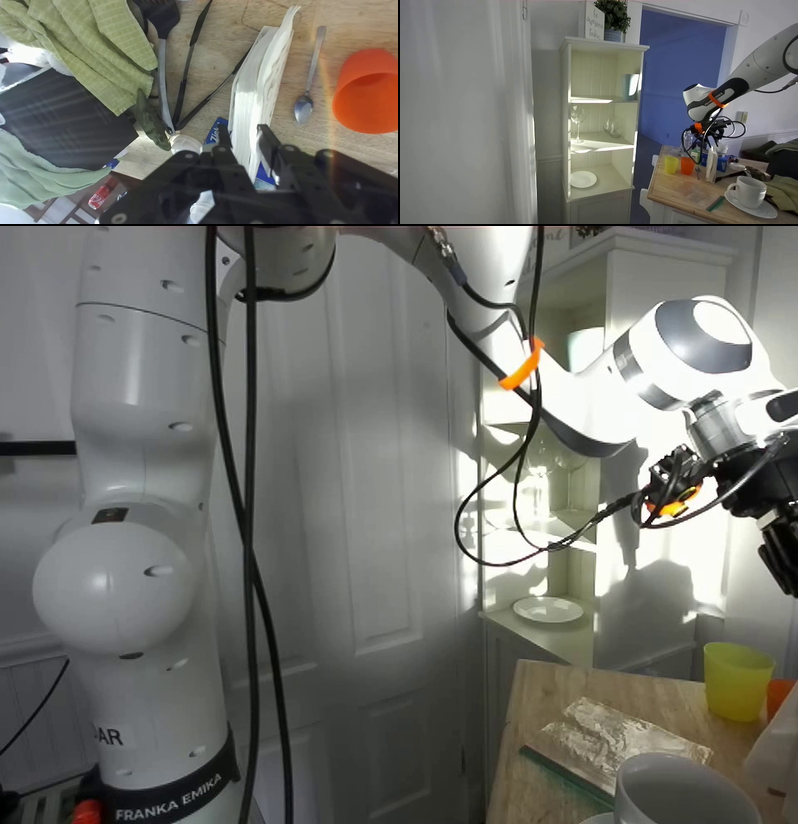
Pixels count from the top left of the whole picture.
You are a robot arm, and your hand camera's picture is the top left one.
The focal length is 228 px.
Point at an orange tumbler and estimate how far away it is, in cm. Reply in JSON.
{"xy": [367, 64], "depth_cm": 24.0}
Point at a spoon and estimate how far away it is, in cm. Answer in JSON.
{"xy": [304, 106], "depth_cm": 35.0}
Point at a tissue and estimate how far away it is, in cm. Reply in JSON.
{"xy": [249, 102], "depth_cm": 19.2}
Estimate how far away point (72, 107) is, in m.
0.435
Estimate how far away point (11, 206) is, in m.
0.459
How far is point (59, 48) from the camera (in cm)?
38.9
